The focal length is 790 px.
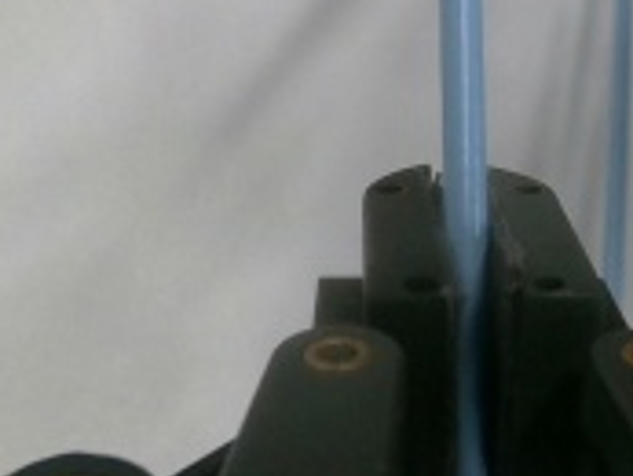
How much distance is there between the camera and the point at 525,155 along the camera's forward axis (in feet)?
0.566

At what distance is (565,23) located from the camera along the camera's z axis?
0.190 metres

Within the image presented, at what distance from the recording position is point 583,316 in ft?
0.273

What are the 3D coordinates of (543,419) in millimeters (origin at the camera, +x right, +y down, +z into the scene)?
(26, 21, 87)

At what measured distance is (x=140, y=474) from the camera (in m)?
0.068

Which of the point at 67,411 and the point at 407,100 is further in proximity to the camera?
the point at 407,100

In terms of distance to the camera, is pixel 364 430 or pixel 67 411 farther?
pixel 67 411

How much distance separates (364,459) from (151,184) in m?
0.090

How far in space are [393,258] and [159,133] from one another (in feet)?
0.214

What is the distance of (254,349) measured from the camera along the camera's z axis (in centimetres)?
13.9

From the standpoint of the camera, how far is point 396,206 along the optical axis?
111 mm

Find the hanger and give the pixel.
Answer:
[462, 38]

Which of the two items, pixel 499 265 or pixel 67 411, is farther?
pixel 67 411

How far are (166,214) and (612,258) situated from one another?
97 millimetres

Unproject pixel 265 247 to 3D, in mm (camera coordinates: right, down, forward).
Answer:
(-9, 2, 146)

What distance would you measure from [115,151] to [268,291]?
0.117ft

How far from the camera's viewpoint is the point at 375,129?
0.162m

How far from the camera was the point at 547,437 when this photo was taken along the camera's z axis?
0.087 meters
